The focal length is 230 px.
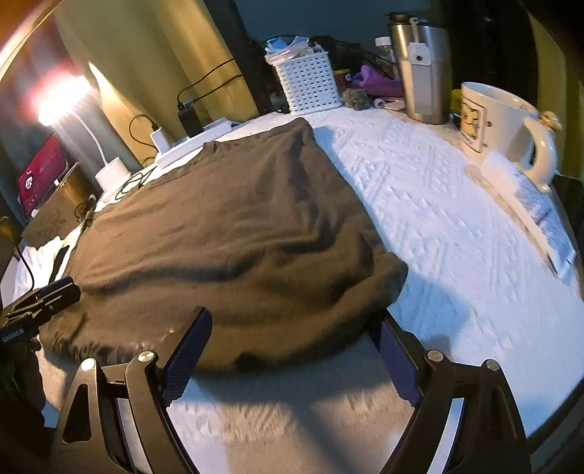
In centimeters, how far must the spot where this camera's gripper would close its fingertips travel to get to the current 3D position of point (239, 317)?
3.4

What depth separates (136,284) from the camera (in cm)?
19.0

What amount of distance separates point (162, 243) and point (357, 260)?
8.17 inches

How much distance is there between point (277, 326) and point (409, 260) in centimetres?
9.2

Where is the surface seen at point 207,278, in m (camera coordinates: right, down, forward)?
(-0.065, 0.023, 0.166)

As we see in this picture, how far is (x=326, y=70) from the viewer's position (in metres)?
0.300

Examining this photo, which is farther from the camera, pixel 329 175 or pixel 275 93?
pixel 275 93

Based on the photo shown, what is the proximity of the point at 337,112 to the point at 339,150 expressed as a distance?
0.155 meters

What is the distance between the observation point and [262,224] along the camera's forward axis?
17.5 centimetres

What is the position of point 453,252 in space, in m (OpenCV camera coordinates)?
(0.109, 0.003, 0.123)

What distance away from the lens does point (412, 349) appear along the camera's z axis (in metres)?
0.073

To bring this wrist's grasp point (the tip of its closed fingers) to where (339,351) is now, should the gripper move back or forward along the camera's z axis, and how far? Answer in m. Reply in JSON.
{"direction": "back", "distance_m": 0.020}

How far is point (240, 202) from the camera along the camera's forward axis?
0.207 metres

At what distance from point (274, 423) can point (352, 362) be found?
2.15 inches

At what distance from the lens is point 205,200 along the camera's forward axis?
245mm

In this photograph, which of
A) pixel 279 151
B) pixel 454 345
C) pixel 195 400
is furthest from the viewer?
pixel 279 151

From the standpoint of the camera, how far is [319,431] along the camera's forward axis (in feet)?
0.279

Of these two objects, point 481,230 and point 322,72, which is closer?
point 481,230

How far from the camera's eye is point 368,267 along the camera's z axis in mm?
127

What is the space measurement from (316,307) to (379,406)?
0.217ft

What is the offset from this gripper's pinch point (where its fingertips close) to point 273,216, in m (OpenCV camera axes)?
(-0.014, -0.062, 0.048)

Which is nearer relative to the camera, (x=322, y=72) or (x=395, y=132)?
(x=395, y=132)

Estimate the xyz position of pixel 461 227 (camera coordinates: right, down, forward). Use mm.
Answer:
(127, -16, 132)

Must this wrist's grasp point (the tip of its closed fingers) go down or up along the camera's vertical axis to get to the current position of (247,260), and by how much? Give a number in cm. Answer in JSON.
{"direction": "up", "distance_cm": 2.8}

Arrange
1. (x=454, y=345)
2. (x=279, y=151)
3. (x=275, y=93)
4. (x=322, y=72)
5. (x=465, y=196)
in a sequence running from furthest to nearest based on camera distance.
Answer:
(x=275, y=93), (x=322, y=72), (x=279, y=151), (x=465, y=196), (x=454, y=345)

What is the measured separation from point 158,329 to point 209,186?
0.616 feet

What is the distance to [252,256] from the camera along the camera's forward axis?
0.157 meters
